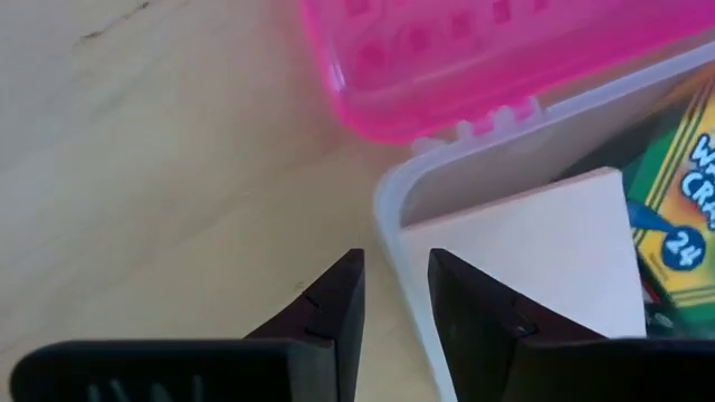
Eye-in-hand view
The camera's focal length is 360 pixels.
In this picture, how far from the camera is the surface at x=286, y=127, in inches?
Looks like 4.8 in.

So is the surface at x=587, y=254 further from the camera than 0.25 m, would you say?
No.

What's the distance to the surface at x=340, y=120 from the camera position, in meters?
About 0.126 m.

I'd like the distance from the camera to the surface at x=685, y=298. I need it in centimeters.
About 13.4 cm.

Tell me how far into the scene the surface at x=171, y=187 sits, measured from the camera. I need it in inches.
The surface at x=171, y=187 sits about 4.6 in away.

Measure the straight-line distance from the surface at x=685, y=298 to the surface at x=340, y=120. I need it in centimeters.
I get 14.4 cm.

